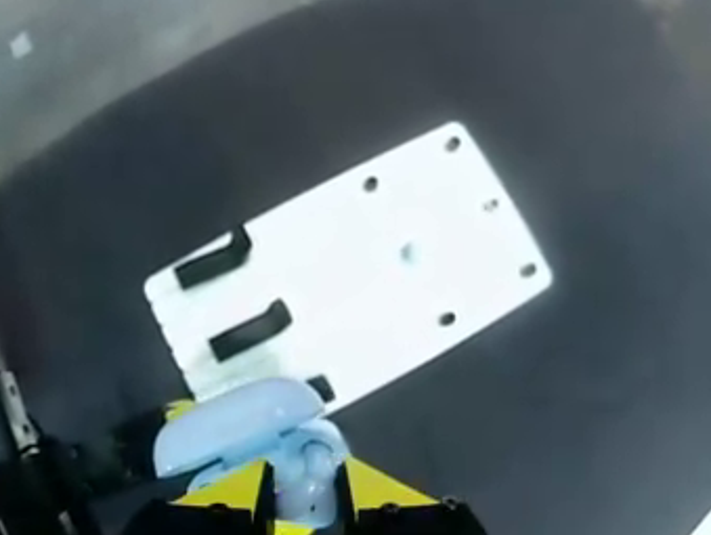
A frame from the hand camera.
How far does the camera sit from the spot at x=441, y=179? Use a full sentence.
In camera coordinates, the spot at x=441, y=179 has a depth of 13.9 inches.
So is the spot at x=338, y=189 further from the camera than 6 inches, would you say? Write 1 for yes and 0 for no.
1
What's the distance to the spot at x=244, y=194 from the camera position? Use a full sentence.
The image puts the spot at x=244, y=194 at a depth of 13.8 inches.
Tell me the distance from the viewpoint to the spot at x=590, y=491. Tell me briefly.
The depth of the spot at x=590, y=491 is 12.4 inches.
